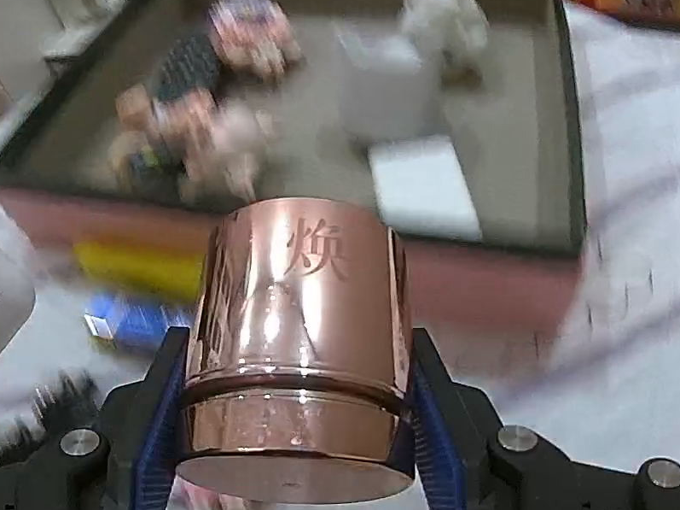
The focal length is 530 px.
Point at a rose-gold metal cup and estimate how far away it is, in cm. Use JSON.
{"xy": [299, 334], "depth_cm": 8.9}
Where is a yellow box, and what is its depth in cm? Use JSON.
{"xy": [132, 266], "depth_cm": 23.0}
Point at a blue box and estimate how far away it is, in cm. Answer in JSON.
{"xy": [128, 322], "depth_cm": 21.9}
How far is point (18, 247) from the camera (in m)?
0.279
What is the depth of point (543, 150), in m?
0.240
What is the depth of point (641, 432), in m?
0.150
